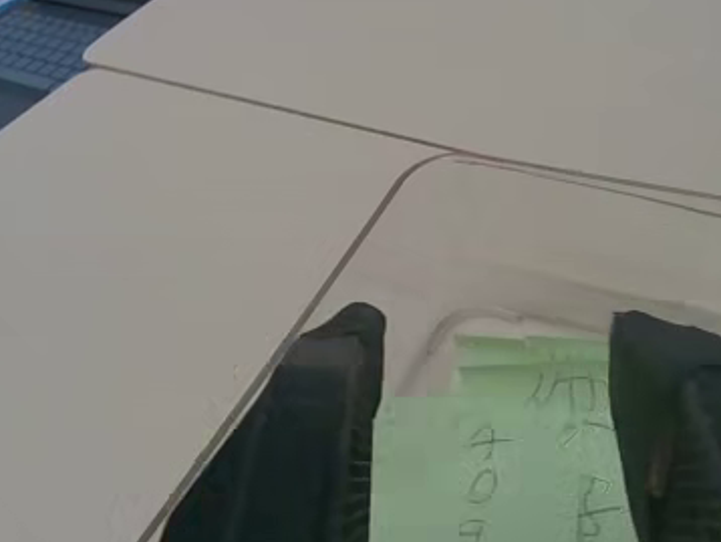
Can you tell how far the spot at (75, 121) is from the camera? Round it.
38 cm
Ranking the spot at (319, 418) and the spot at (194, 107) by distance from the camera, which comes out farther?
the spot at (194, 107)
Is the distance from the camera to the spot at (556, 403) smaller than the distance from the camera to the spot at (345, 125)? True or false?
true
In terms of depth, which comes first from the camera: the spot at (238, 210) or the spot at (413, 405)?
the spot at (413, 405)
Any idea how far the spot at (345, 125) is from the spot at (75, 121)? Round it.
13 cm
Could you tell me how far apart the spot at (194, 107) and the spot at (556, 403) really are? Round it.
23 cm
